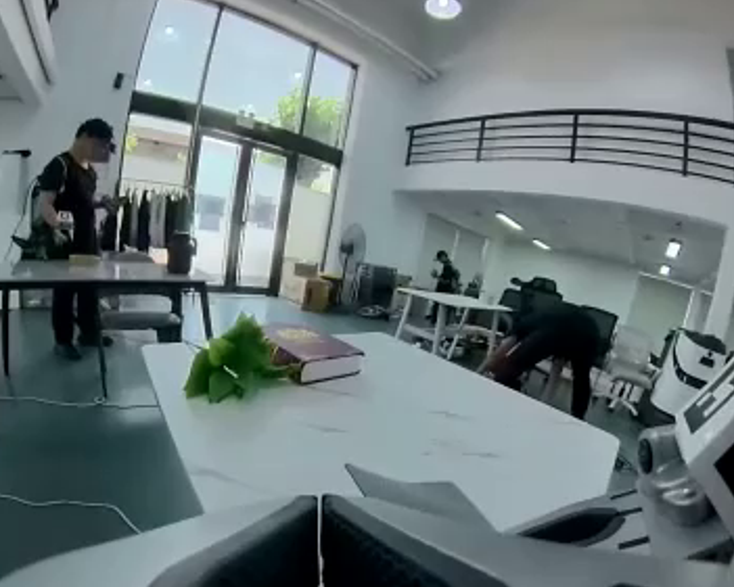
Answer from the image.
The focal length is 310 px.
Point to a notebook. (316,351)
